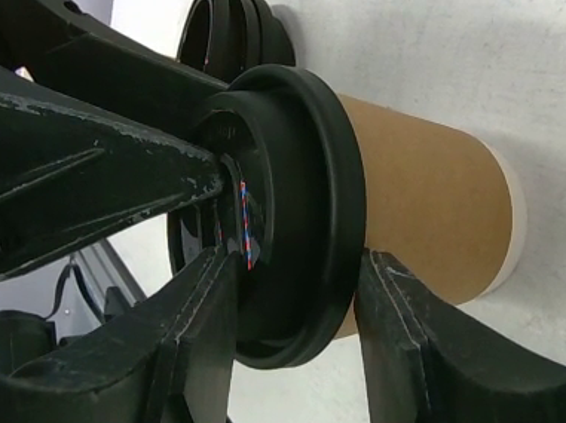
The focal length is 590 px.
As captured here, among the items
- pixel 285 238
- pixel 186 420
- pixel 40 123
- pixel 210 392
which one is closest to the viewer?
pixel 186 420

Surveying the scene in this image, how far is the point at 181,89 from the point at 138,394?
0.16m

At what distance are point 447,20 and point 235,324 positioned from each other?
0.16m

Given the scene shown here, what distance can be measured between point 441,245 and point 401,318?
7.7 cm

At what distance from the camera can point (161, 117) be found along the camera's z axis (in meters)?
0.22

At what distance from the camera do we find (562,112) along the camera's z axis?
0.19 meters

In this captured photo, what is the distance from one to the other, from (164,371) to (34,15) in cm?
17.4

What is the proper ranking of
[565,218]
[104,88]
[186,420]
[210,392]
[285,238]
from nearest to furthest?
[186,420], [210,392], [285,238], [565,218], [104,88]

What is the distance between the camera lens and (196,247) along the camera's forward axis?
0.605 feet

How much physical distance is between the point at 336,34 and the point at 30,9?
148 mm

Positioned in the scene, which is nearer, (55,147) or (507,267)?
(55,147)

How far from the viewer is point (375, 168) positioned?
152 millimetres

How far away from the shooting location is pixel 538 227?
0.19 metres

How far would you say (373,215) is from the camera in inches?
5.93

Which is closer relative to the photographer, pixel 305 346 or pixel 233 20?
pixel 305 346

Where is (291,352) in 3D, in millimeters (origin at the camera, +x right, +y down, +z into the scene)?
(2, 37, 155)

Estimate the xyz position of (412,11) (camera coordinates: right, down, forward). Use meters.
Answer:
(0.056, -0.087, 0.247)

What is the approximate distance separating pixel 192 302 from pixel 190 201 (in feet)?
0.23

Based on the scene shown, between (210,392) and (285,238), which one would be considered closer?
(210,392)

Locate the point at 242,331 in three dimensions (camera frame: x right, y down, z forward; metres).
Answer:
(-0.010, 0.031, 0.156)

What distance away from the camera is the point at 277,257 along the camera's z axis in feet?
0.47

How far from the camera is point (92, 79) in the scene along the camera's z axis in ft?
0.70

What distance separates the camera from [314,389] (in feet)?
1.01
